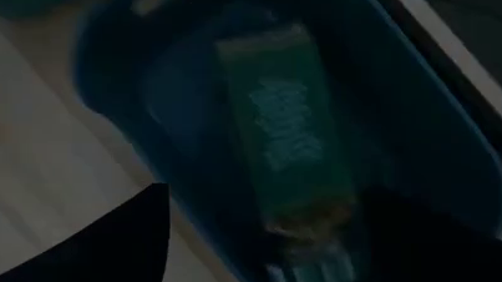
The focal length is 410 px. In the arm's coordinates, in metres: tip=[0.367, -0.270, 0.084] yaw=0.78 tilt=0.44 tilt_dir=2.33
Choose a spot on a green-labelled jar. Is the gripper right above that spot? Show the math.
Green-labelled jar: at (283, 141)
Going straight down, the gripper lands at: (260, 188)
Offset right in the picture ≈ 0.009 m
Offset up in the picture ≈ 0.018 m
Picture right, in the arm's axes = (cos(yaw), sin(yaw)) = (cos(0.78), sin(0.78)) = (0.711, 0.703)
Picture up, in the arm's axes = (-sin(yaw), cos(yaw)) = (-0.703, 0.711)
Move = offset right * picture right + offset up * picture up = 0.009 * (0.711, 0.703) + 0.018 * (-0.703, 0.711) = (-0.006, 0.019) m
New position = tip + move = (0.367, -0.270) + (-0.006, 0.019) = (0.361, -0.251) m
Distance to move = sqrt((-0.006)^2 + 0.019^2) = 0.01992 m
Lined up (within 0.02 m)? 0.01992 < 0.02, so yes
